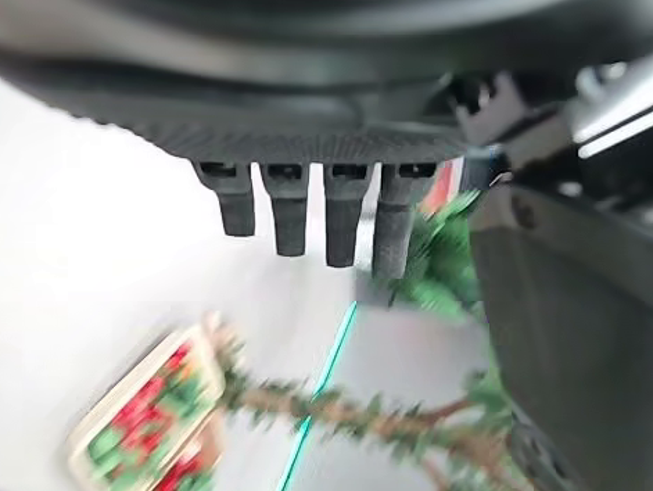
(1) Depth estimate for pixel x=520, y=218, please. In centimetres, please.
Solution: 7.0 cm.
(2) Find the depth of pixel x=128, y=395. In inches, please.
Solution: 36.6 in.
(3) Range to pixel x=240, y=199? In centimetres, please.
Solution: 14.6 cm.
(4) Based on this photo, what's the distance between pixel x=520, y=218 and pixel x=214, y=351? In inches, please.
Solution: 53.1 in.
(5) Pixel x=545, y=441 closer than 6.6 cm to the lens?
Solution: Nope.
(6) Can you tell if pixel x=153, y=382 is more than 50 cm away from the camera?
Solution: Yep.
